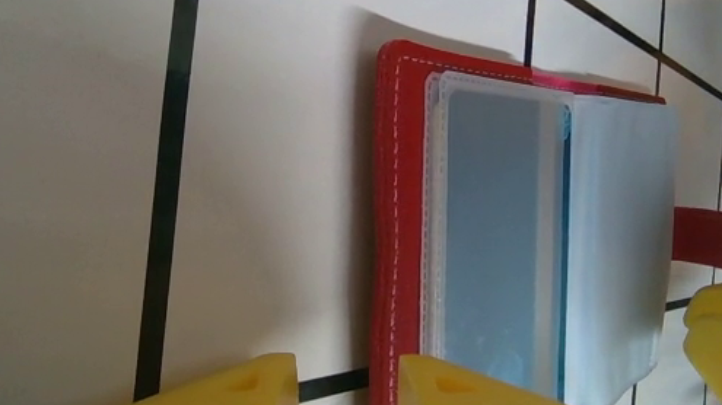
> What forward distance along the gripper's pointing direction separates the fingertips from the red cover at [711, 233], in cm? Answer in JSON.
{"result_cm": 10.3}
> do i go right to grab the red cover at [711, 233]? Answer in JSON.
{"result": true}
